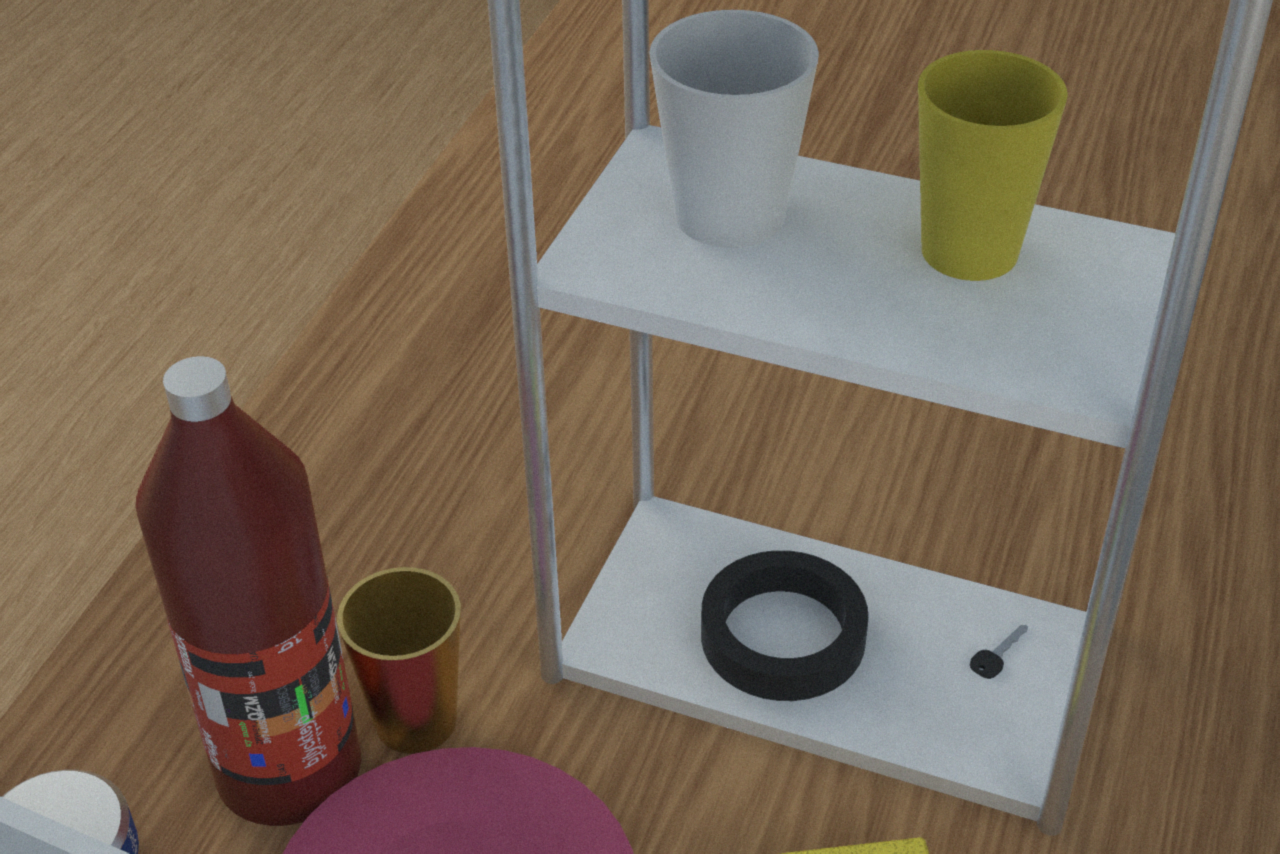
Comparing how far the bottle near (247, 602) and the point at (818, 646) are from the camera, the nearer is the bottle near (247, 602).
Ranking the point at (650, 135) and the cup near (732, 134) by depth, the farther comes out as the point at (650, 135).
The range from the camera to the key near (995, 656) is 111 centimeters.
